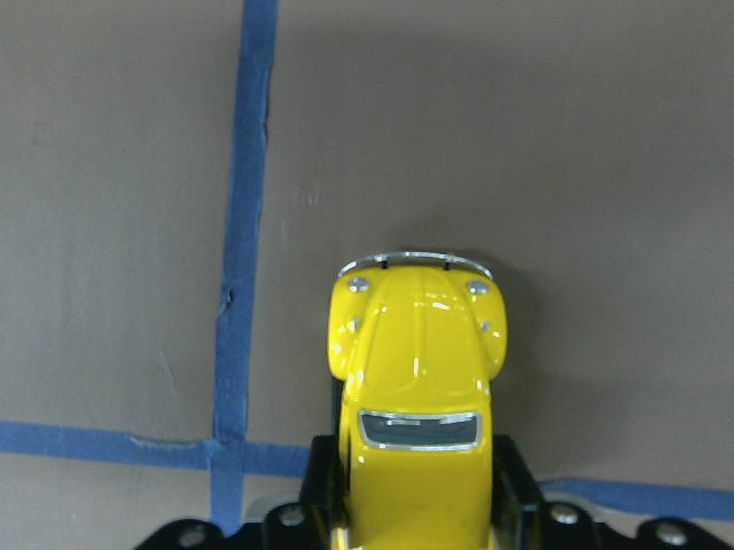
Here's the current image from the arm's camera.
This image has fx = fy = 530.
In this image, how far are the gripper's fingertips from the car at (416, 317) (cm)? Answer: 5.2 centimetres
